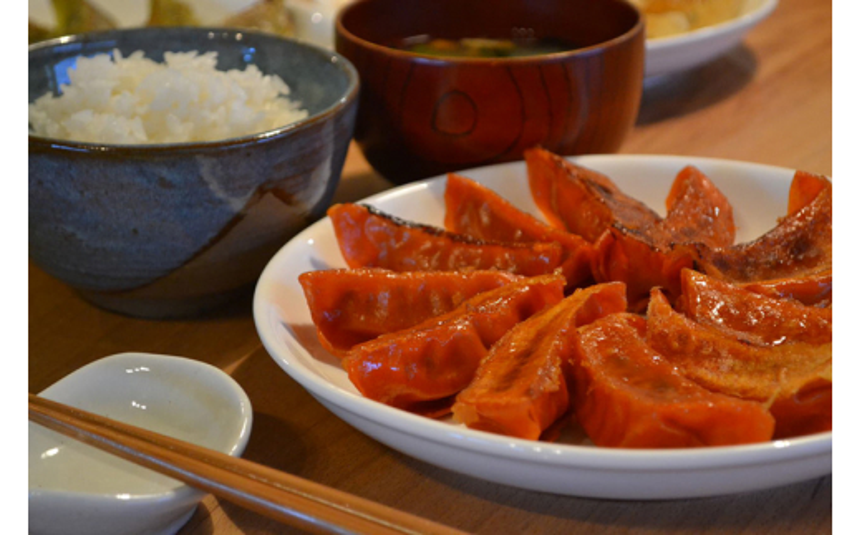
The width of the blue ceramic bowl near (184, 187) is eleven centimetres.
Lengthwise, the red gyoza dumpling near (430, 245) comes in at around nine centimetres.
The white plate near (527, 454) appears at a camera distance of thirty-seven centimetres.
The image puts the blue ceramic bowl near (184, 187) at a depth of forty-seven centimetres.
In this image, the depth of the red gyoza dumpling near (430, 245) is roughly forty-nine centimetres.
